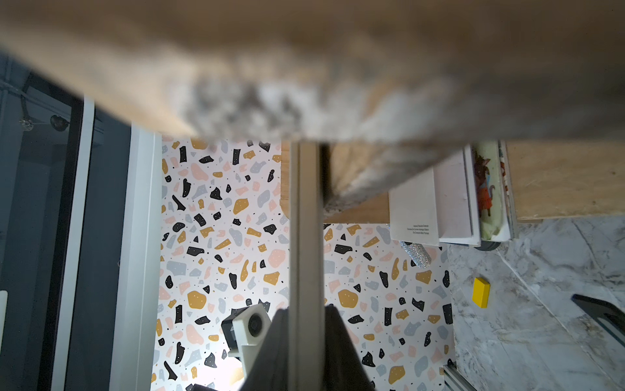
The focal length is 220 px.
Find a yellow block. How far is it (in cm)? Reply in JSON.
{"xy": [480, 285], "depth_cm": 52.9}
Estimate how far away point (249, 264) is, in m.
0.745
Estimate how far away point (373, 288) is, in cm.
72.5
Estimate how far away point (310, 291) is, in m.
0.061
